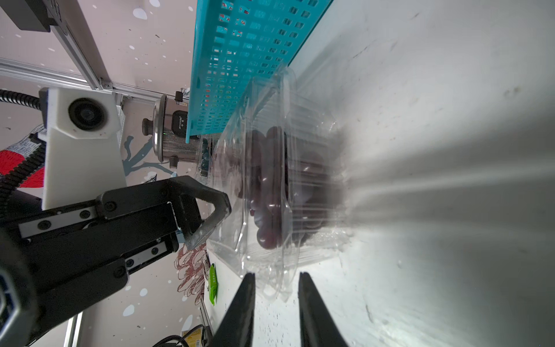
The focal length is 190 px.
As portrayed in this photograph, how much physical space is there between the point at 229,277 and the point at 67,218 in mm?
338

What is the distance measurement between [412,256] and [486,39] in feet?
0.312

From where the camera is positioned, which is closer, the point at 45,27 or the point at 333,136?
the point at 333,136

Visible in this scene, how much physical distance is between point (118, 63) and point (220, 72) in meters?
0.680

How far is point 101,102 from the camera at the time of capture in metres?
0.148

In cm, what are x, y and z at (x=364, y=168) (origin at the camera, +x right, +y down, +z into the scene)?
(5.9, -0.2, 12.9)

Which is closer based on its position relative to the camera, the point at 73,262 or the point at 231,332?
the point at 231,332

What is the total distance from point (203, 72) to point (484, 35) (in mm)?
206

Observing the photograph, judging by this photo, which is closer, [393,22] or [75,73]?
[393,22]

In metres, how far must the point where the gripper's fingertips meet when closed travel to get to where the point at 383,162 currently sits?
0.088

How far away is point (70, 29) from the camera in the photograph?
0.526 m

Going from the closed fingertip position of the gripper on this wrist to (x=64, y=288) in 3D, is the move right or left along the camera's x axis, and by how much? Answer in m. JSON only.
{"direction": "left", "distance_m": 0.131}

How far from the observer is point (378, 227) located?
11.8cm

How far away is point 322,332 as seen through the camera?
0.200 feet

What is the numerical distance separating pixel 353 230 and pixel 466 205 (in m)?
0.064

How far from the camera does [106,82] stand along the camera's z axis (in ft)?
2.358

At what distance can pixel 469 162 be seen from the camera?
8.2cm

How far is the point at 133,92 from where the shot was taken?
2.479 feet

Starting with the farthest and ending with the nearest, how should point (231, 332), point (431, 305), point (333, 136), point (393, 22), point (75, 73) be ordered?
1. point (75, 73)
2. point (333, 136)
3. point (393, 22)
4. point (431, 305)
5. point (231, 332)

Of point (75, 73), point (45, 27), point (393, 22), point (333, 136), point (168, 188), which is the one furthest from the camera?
point (75, 73)

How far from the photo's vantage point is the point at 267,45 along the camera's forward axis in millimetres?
198

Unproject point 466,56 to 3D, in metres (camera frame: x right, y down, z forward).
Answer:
(0.084, -0.047, 0.085)

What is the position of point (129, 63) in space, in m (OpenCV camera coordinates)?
(-0.490, -0.338, 0.652)

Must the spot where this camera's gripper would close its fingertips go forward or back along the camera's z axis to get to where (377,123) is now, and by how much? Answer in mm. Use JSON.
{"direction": "forward", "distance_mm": 27}

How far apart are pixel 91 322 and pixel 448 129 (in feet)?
3.247

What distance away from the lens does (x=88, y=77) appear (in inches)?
25.27

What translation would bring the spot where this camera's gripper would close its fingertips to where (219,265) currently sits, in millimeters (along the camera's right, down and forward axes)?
(-147, 177, 412)
